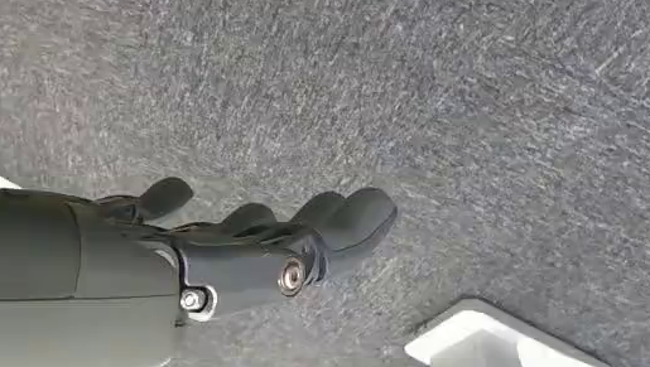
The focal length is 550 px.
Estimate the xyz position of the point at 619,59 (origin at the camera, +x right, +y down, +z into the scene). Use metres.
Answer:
(0.357, -0.154, 0.718)

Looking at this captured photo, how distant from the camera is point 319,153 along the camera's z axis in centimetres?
97.7

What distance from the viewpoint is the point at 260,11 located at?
79.8 cm

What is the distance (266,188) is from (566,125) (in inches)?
21.22

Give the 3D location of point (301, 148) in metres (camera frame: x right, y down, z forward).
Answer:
(-0.046, -0.064, 0.984)

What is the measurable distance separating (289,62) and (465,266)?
525 millimetres

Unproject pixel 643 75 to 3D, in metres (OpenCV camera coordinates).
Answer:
(0.386, -0.136, 0.725)

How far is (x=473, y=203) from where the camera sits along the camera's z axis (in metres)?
0.966

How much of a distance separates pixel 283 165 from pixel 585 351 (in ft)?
2.268

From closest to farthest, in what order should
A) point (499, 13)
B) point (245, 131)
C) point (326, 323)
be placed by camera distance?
point (499, 13) → point (245, 131) → point (326, 323)

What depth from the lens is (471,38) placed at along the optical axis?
74.6cm

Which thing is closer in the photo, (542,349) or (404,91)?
(404,91)

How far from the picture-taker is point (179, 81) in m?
0.946

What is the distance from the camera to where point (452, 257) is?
1081mm

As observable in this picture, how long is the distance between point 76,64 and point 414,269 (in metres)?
0.780

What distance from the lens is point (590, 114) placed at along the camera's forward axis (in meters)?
0.784

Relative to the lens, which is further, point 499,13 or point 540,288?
point 540,288

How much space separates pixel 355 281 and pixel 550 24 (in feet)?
2.292

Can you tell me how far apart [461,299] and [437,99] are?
499mm

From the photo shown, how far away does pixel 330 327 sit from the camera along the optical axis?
1405 millimetres

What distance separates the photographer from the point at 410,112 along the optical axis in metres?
0.861

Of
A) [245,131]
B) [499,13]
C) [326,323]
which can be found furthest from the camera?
[326,323]
